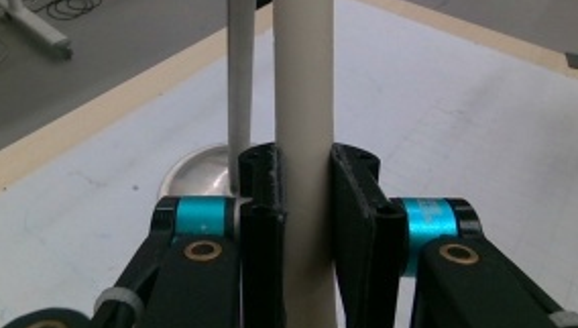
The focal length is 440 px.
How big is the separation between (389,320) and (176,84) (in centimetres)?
50.0

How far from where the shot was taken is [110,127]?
1.549 ft

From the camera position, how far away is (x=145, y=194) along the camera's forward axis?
411 mm

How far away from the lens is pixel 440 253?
0.073 metres

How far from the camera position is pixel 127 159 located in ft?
1.442

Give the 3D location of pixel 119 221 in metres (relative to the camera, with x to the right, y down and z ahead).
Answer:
(-0.152, 0.051, 0.386)

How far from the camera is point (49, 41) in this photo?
5.401 feet

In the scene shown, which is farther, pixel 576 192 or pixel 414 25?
pixel 414 25

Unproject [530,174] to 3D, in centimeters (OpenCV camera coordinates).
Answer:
(25.4, 1.1, 48.1)

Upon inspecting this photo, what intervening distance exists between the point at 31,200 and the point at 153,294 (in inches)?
15.65

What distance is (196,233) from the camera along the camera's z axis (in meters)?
0.082

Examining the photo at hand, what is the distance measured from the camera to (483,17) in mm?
2237

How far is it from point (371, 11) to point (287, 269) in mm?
692

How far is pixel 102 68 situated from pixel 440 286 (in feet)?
5.924

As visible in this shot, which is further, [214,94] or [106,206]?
[214,94]

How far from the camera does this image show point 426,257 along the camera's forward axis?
72 mm

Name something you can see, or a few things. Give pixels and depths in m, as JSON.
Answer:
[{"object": "pole", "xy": [239, 29], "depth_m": 0.294}]

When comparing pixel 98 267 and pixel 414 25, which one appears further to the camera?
pixel 414 25
